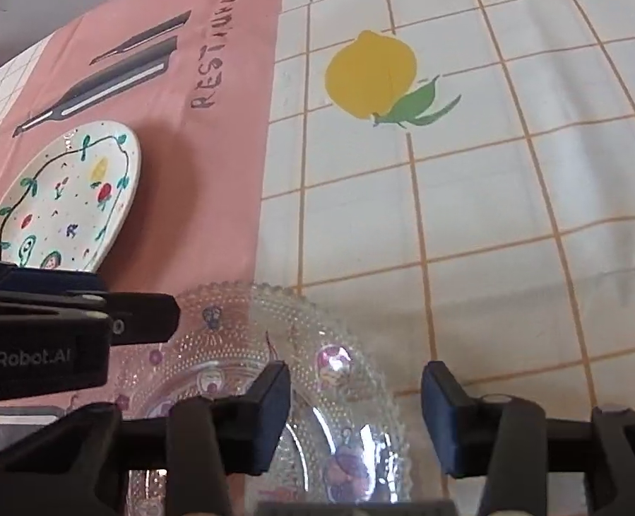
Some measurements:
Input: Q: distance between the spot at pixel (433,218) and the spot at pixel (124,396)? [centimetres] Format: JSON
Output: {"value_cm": 13.7}
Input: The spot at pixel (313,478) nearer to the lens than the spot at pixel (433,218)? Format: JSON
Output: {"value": true}
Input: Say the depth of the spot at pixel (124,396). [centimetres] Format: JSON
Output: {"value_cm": 18.9}
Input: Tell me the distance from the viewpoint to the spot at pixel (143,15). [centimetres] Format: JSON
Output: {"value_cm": 41.4}
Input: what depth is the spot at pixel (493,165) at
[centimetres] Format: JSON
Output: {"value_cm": 20.1}
